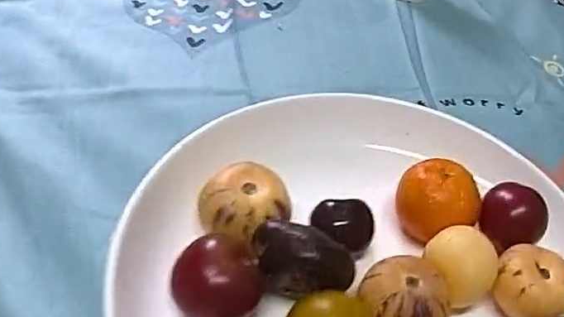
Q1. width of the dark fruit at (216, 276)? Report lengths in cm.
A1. 3.9 centimetres

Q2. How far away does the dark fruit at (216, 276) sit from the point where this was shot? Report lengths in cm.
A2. 20.3 centimetres

